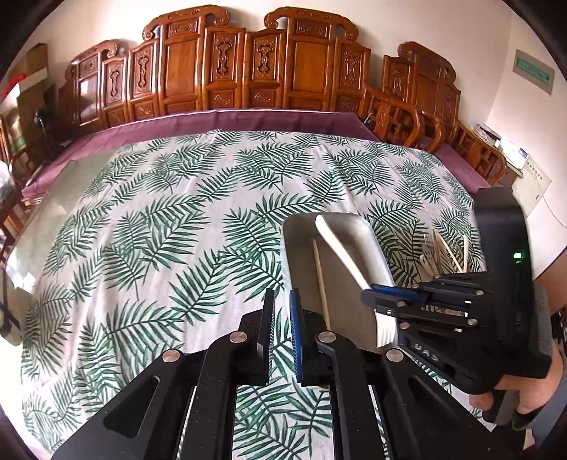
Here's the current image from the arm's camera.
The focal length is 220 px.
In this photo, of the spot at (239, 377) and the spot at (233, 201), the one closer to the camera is the spot at (239, 377).
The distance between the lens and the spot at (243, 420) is 17 cm.
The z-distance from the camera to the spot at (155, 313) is 23 cm.
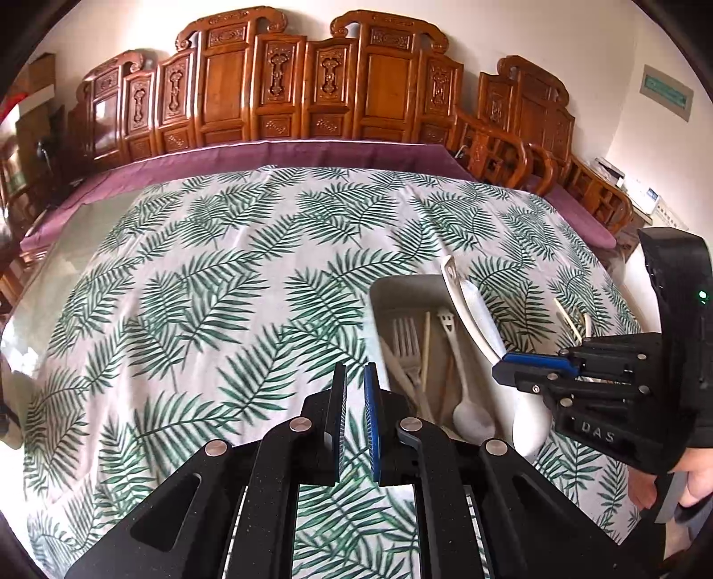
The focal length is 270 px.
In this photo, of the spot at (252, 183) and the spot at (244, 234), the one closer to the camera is the spot at (244, 234).
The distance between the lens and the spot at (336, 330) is 29 cm.
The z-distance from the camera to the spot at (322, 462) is 7 cm.
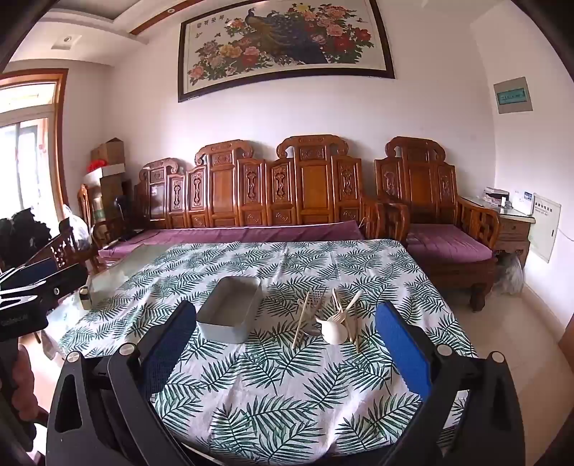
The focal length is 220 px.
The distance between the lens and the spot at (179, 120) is 160 cm.
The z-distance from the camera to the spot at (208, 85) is 144 cm.
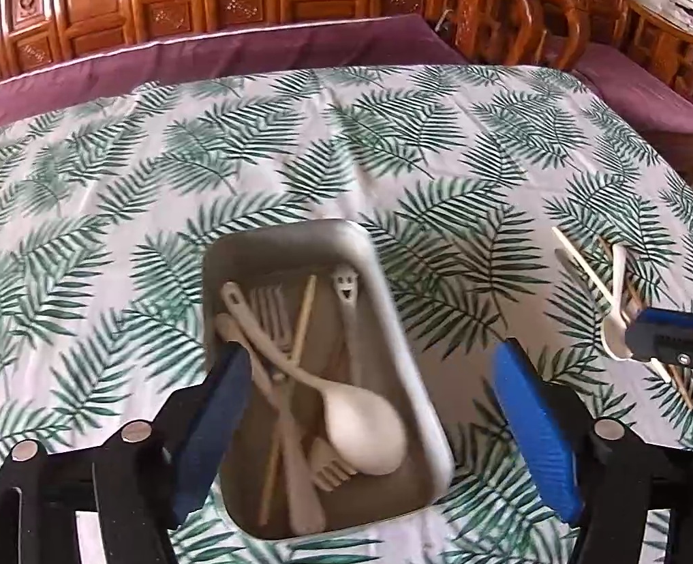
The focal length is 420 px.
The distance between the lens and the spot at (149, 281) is 33 cm.
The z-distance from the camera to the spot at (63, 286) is 32 cm.
